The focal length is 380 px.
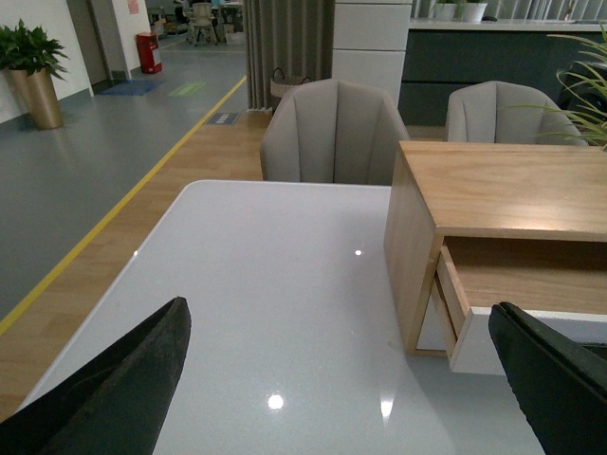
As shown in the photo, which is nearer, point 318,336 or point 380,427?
point 380,427

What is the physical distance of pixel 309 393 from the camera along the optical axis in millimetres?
474

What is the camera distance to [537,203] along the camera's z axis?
450 millimetres

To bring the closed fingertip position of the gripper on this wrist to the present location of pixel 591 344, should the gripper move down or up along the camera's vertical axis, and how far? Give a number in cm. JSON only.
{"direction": "down", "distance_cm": 7.4}

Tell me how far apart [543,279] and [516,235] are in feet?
0.258

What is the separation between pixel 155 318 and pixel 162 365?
1.1 cm

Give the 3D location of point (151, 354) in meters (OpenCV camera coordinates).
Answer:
(-0.032, 0.026, 0.079)

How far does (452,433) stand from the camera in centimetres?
42.9

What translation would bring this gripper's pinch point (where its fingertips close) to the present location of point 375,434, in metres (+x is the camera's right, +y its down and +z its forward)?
(0.073, 0.209, 0.328)

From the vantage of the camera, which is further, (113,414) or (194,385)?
(194,385)

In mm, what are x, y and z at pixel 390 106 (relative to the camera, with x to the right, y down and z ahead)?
(236, -343, 1026)

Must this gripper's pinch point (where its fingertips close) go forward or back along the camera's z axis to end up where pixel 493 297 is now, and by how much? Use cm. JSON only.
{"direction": "forward", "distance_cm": 30.6}

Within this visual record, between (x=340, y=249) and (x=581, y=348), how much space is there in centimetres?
66.5

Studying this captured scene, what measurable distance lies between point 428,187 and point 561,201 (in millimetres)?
160

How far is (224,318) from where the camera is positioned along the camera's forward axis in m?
0.586

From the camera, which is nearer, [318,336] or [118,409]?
[118,409]

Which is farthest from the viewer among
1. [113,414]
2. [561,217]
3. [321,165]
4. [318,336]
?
[321,165]

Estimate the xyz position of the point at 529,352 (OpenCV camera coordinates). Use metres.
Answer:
(0.051, 0.027, 0.085)

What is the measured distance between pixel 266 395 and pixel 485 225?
32.8cm

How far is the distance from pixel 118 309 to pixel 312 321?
0.309m

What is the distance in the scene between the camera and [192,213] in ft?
2.834

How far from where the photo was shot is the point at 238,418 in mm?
447

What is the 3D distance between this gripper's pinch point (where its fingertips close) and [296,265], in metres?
0.599

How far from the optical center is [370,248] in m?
0.745

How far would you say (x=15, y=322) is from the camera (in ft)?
5.163

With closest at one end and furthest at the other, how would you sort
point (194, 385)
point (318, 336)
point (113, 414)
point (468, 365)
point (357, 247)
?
1. point (113, 414)
2. point (468, 365)
3. point (194, 385)
4. point (318, 336)
5. point (357, 247)

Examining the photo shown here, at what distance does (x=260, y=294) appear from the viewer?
63.3 cm
